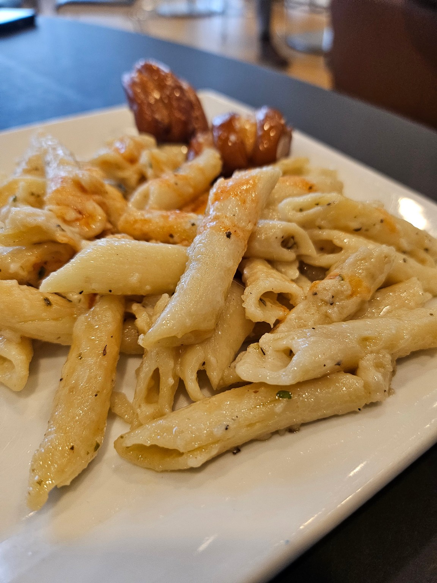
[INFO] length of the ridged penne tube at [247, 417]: 2.3 inches.
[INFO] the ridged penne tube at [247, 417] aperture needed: 0.4 inches.
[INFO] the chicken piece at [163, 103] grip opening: 1.0 inches.
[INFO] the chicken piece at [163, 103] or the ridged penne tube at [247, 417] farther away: The chicken piece.
